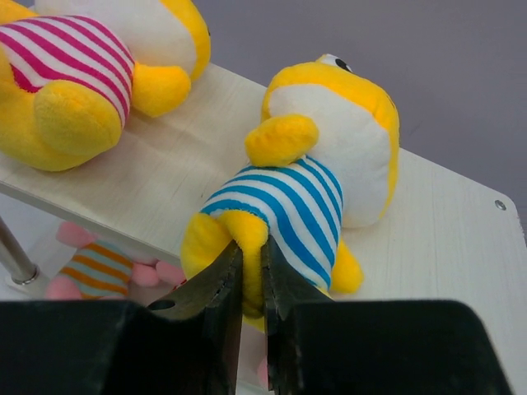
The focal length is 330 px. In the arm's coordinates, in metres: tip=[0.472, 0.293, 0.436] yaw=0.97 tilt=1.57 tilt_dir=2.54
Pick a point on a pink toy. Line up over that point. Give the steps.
Pink toy: at (101, 267)
Where the gripper would land: (253, 241)
Offset right in the image ≈ -0.121 m
Offset up in the image ≈ 0.105 m, ignoring height (the point only appears below the landing spot because of the viewpoint)
Image right, in the arm's axes = (cos(yaw), sin(yaw)) = (cos(0.97), sin(0.97)) = (0.565, 0.825)
Image up, in the arm's axes = (-sin(yaw), cos(yaw)) = (-0.825, 0.565)
Move = offset right * image right + offset up * image up = -0.121 * (0.565, 0.825) + 0.105 * (-0.825, 0.565) = (-0.155, -0.041) m
Goal = tip + move = (0.472, 0.293) + (-0.155, -0.041) = (0.317, 0.252) m
Length of the move = sqrt((-0.155)^2 + (-0.041)^2) = 0.160 m
Already lined up (within 0.02 m)? 0.160 >= 0.02, so no
